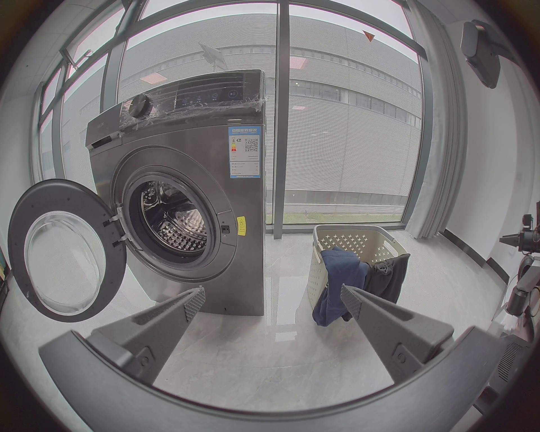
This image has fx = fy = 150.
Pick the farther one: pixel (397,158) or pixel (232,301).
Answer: pixel (397,158)
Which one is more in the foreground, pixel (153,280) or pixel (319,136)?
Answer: pixel (153,280)
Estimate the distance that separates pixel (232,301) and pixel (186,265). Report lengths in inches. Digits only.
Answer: 8.9
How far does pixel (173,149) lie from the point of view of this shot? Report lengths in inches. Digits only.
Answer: 10.9
